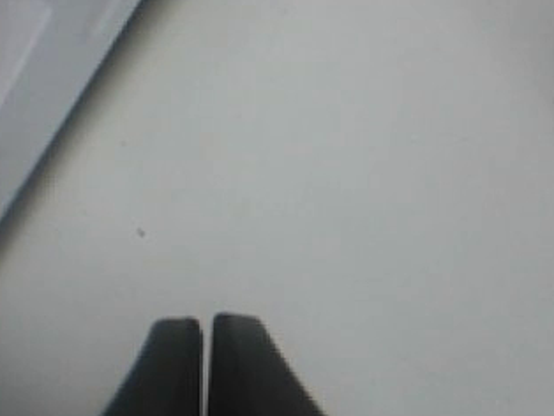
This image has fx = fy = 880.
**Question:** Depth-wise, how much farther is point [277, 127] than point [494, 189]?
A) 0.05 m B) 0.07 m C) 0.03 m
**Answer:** A) 0.05 m

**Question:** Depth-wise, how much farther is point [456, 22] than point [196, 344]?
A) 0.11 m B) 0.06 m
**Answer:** A) 0.11 m

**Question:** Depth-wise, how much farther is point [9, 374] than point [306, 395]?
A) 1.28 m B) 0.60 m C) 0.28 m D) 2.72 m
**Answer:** C) 0.28 m

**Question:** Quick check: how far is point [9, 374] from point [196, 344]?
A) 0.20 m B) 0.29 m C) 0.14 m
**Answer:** B) 0.29 m

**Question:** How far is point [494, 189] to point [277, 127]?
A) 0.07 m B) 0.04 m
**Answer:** A) 0.07 m

